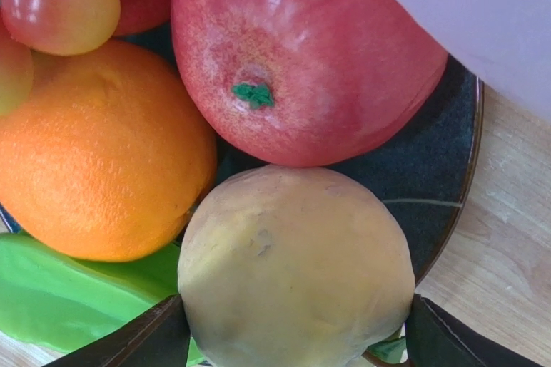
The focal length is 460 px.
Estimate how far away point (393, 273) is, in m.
0.127
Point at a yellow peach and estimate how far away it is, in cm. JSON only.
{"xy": [295, 276], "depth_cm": 11.7}
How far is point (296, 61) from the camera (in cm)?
10.7
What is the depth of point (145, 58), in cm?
14.0
